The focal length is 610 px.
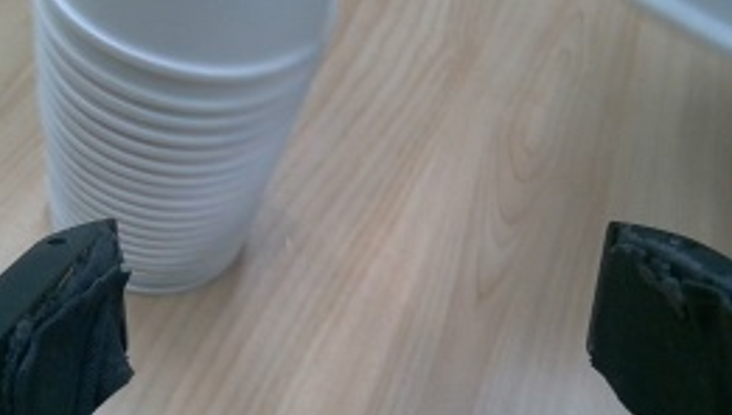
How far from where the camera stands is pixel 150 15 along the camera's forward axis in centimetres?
11.7

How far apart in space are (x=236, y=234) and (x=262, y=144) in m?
0.050

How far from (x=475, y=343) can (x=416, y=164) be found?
0.088 m

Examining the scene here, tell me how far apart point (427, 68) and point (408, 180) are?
0.263 feet

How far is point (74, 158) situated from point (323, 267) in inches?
4.22

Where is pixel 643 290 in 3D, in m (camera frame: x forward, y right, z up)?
(0.083, 0.036, -0.011)

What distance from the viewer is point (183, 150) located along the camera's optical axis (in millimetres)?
145

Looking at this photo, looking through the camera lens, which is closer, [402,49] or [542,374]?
[542,374]

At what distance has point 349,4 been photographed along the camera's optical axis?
337 millimetres

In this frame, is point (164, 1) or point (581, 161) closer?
point (164, 1)

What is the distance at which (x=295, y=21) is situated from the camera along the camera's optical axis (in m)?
0.132

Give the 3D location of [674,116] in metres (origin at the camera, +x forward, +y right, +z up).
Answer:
(0.391, 0.183, 0.054)

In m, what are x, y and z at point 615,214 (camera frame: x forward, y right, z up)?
(0.319, 0.123, -0.004)

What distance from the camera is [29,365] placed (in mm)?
64

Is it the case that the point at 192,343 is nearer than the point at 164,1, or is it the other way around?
the point at 164,1

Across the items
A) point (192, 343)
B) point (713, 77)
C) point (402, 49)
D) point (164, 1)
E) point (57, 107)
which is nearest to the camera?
point (164, 1)

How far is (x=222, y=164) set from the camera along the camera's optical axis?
0.155m

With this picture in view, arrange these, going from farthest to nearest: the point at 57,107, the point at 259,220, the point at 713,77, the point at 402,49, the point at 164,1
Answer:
1. the point at 713,77
2. the point at 402,49
3. the point at 259,220
4. the point at 57,107
5. the point at 164,1

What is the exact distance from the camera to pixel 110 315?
0.268ft

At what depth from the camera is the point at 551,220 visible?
299 millimetres

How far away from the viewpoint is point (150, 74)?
0.417 ft

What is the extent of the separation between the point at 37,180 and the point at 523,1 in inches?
12.35

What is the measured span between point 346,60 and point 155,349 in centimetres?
17.7
